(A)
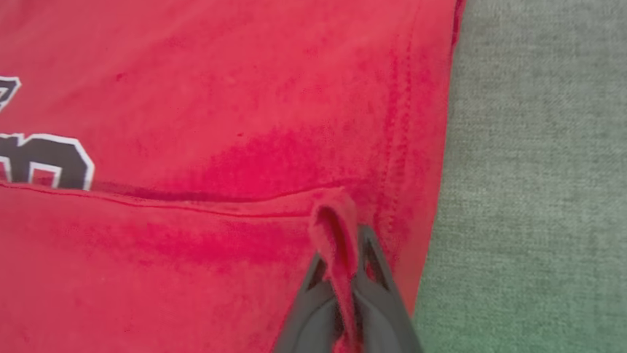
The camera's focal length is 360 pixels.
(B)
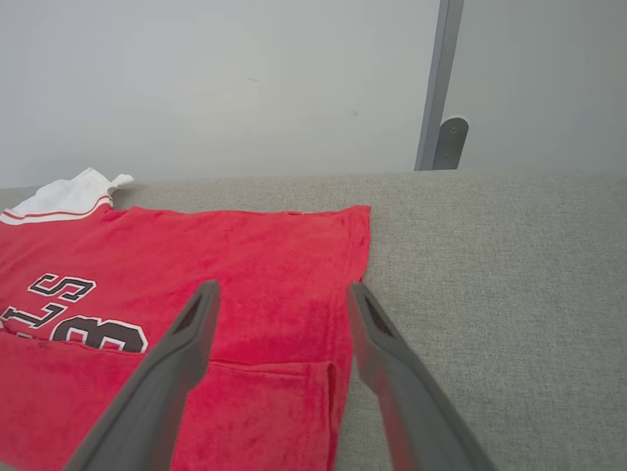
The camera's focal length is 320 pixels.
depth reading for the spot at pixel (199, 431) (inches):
7.4
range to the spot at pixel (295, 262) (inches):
10.3
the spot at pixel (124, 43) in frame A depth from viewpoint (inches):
6.6
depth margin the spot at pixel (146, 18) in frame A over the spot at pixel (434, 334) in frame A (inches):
2.5
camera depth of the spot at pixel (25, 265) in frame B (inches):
11.8
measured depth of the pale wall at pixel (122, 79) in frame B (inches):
19.3
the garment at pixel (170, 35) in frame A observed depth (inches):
6.2
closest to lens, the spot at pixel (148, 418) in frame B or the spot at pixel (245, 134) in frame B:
spot at pixel (148, 418) in frame B
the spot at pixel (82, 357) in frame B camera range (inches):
8.5
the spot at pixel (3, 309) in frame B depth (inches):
10.2
